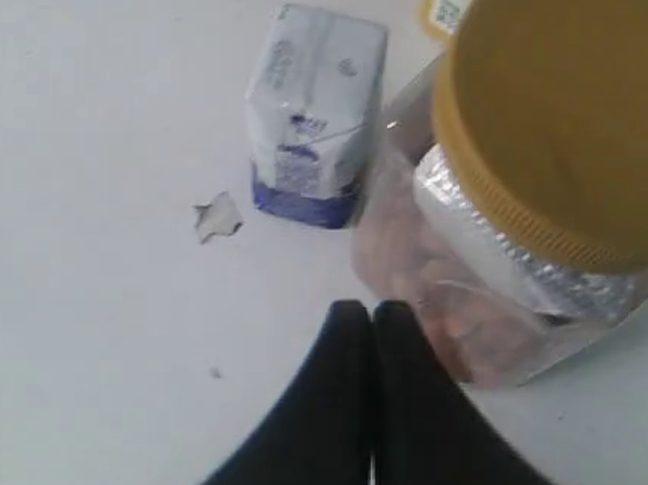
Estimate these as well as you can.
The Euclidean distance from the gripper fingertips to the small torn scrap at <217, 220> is 227 mm.
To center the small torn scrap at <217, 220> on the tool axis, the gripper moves 67 mm left and 73 mm down.
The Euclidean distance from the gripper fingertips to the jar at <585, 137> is 103 mm.
